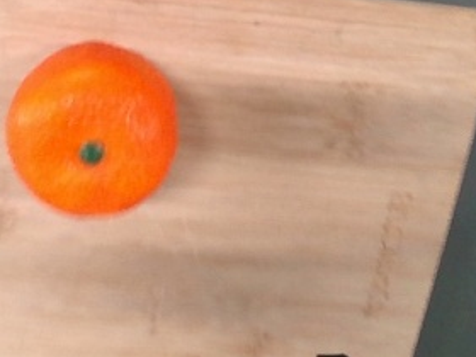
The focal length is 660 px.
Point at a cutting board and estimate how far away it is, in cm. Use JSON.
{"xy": [179, 317], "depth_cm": 33.1}
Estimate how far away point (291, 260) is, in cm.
31.9
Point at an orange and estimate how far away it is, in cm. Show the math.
Pixel: (90, 118)
Edge pixels: (5, 127), (177, 127)
Span in the image = 177 - 5 = 172 px
Real span ≈ 6.5 cm
Distance = focal length × real span / span in the image = 660 × 6.5 / 172 = 24.9 cm
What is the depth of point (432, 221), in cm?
31.1
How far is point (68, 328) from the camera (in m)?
0.334
